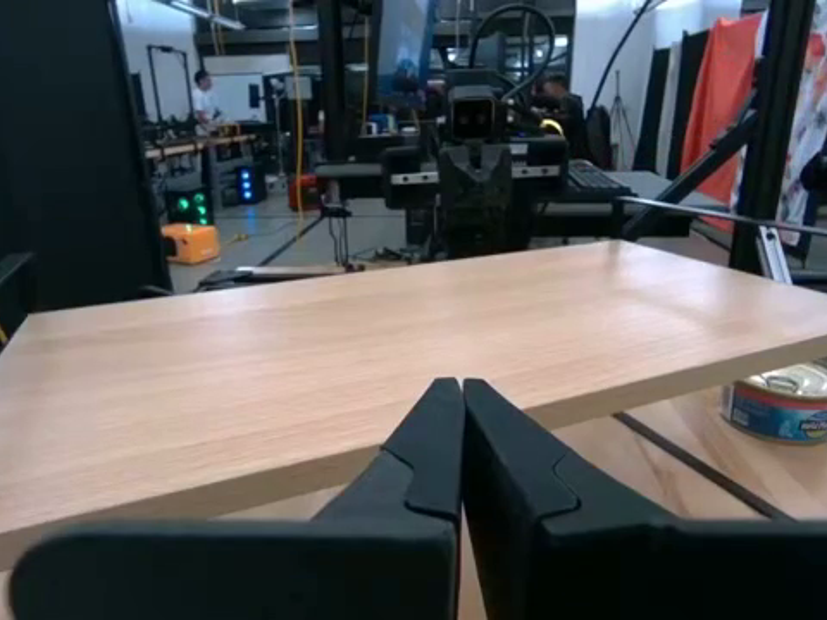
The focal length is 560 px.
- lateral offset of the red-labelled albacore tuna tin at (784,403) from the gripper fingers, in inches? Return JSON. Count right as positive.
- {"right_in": 11.1}
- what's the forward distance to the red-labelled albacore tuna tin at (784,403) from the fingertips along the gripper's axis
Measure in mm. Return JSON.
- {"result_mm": 280}
